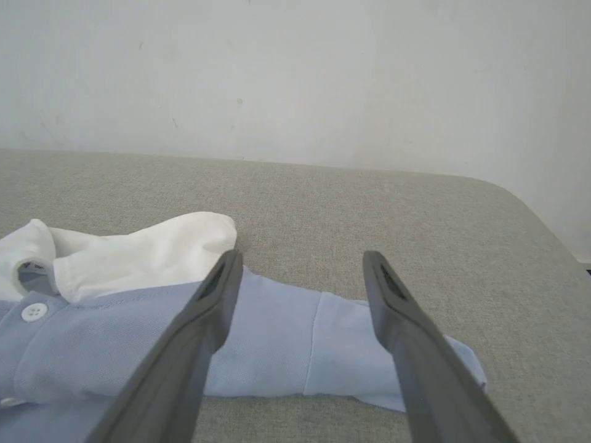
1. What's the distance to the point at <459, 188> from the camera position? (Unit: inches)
16.8
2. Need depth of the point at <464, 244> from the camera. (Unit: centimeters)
31.7
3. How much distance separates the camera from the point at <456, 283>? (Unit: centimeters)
27.3
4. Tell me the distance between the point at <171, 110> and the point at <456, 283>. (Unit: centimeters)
53.2
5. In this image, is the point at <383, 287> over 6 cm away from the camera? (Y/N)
Y
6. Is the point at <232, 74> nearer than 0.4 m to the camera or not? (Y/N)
N
